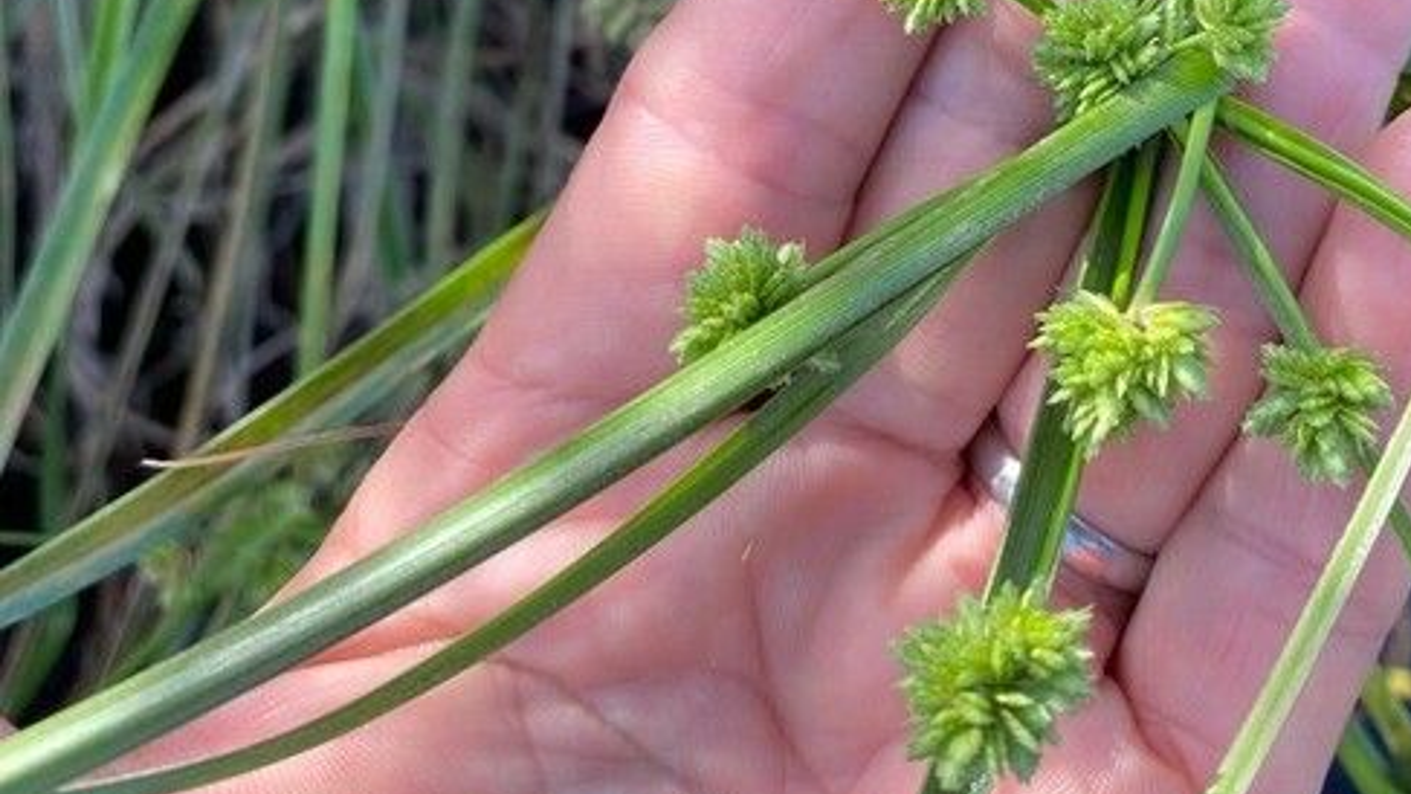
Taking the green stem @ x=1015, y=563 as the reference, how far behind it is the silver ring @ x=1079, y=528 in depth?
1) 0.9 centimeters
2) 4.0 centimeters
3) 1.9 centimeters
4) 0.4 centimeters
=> 2
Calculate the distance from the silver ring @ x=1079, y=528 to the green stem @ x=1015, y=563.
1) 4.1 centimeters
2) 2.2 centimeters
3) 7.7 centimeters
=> 1
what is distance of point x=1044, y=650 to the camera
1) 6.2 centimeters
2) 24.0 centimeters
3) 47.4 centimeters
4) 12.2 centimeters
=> 2
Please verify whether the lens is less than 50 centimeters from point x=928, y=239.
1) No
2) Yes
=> 2
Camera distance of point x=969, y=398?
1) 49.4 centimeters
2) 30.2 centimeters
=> 2
